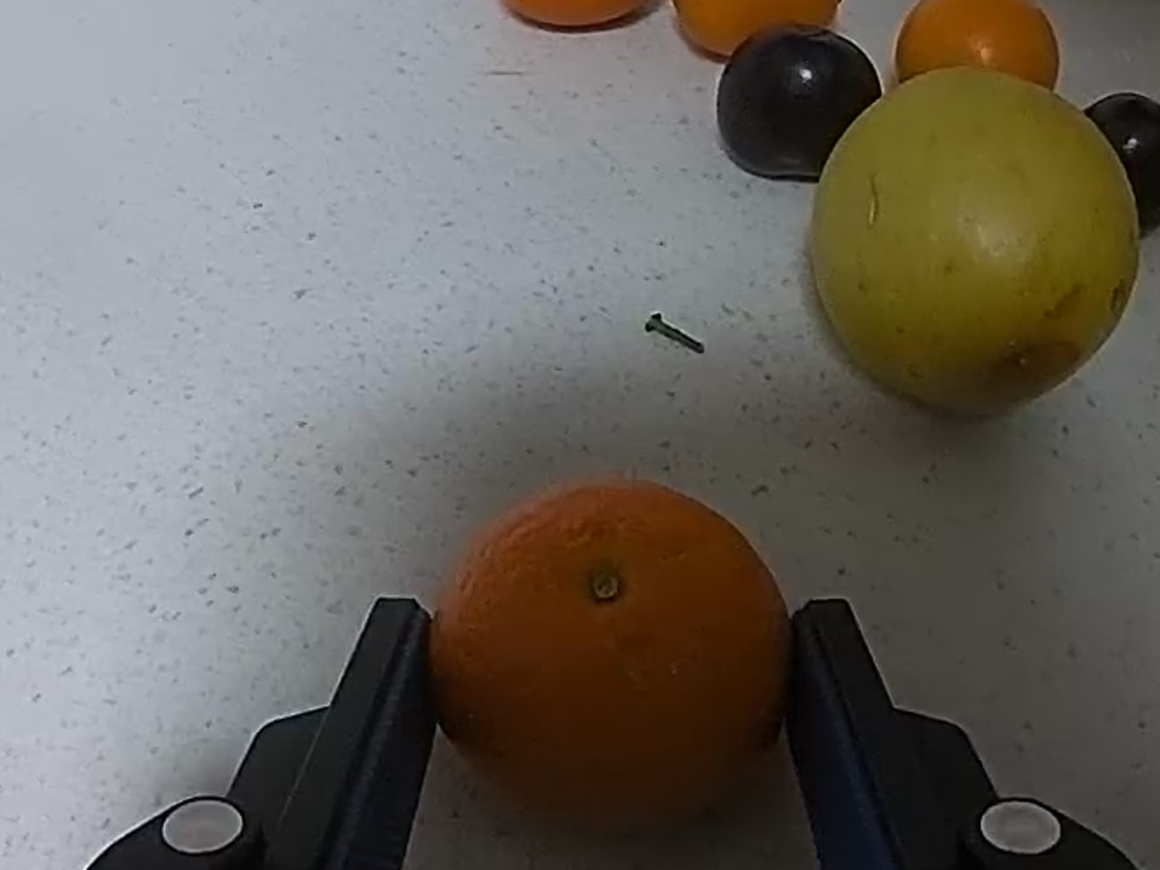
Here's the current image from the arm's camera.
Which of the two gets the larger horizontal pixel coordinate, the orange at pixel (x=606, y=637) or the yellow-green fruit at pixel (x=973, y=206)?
the yellow-green fruit

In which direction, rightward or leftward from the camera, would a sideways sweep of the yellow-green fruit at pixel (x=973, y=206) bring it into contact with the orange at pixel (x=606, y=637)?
leftward

